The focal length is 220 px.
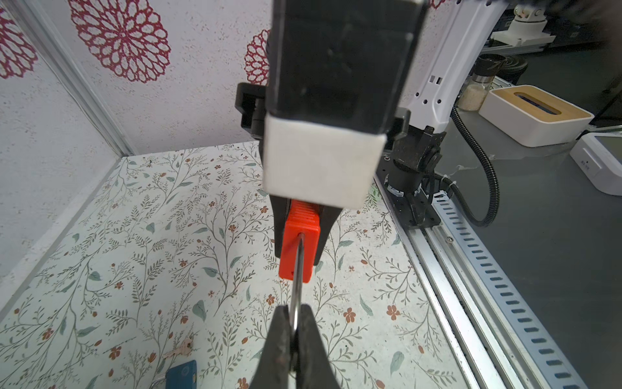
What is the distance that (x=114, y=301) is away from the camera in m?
0.373

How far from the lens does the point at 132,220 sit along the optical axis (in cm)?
49.4

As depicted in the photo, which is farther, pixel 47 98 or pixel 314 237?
pixel 47 98

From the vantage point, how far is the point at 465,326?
0.988ft

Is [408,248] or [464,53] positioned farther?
[408,248]

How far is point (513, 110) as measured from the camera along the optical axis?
20.97 inches

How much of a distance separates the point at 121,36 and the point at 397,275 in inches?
30.80

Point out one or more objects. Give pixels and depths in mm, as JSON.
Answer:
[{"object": "red padlock", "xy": [299, 242], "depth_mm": 121}]

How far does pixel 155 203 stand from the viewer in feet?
1.717

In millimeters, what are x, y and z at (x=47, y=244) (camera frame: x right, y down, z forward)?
(-528, 107, 469)

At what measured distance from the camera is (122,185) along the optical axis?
57.9cm

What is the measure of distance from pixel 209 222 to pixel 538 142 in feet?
2.534

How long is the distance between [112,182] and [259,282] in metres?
0.511

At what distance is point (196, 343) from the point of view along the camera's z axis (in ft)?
1.047

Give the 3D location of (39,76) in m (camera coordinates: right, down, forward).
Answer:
(-0.593, -0.255, 0.508)

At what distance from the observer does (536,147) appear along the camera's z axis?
0.517 meters

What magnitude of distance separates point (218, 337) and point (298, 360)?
0.319 metres
